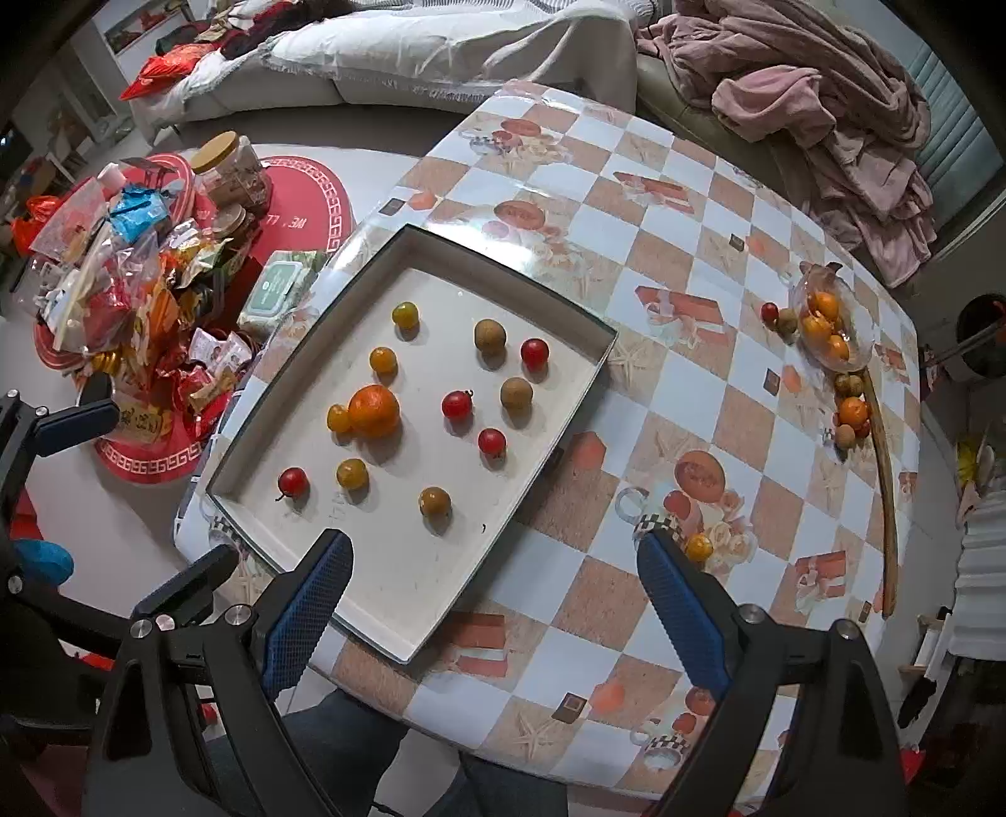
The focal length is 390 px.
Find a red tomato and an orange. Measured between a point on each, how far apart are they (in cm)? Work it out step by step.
Red tomato: pixel (532, 350), depth ≈ 29.0 cm
Orange: pixel (371, 406), depth ≈ 26.3 cm
Offset across the image ≈ 12.4 cm
Depth offset = 29.0 - 26.3 = 2.7 cm
Straight-line distance = √(offset across the image² + depth offset²) = √(12.4² + 2.7²) = 12.7 cm
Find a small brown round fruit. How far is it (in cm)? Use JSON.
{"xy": [515, 395], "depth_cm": 28.0}
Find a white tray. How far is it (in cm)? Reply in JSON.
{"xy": [410, 571], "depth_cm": 26.6}
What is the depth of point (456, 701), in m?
0.243
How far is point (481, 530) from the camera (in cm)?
27.5
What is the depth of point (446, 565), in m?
0.269
